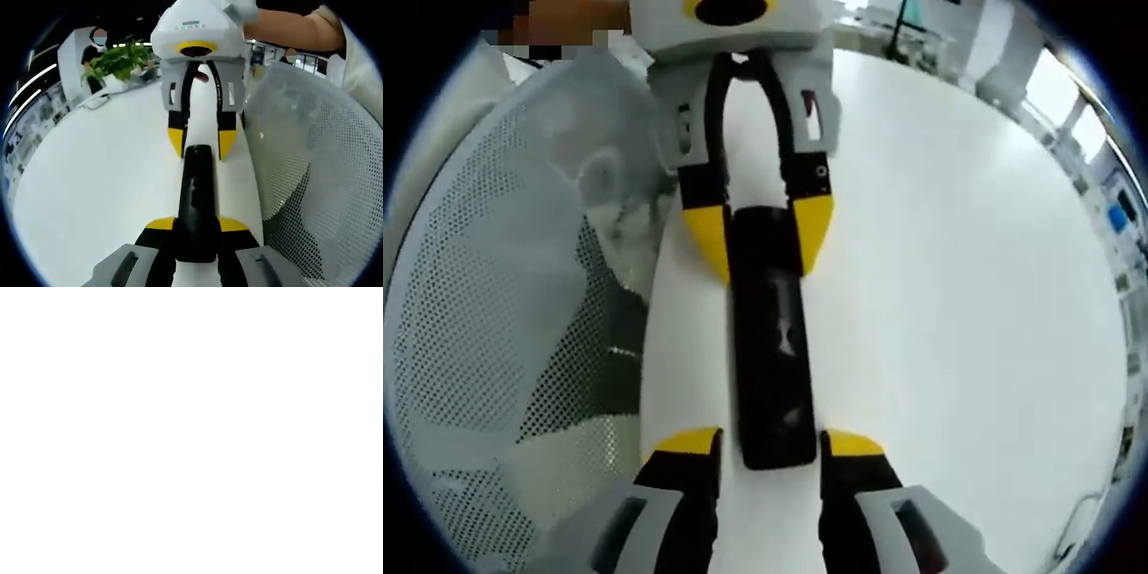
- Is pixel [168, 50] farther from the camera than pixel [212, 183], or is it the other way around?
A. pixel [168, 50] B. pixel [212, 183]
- B
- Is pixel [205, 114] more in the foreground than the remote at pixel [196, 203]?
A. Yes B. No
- B
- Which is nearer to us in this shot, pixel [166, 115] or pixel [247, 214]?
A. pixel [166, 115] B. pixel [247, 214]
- B
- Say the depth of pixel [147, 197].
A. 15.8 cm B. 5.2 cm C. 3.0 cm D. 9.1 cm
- A
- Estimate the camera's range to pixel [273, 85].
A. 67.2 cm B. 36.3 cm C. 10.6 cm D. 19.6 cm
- D
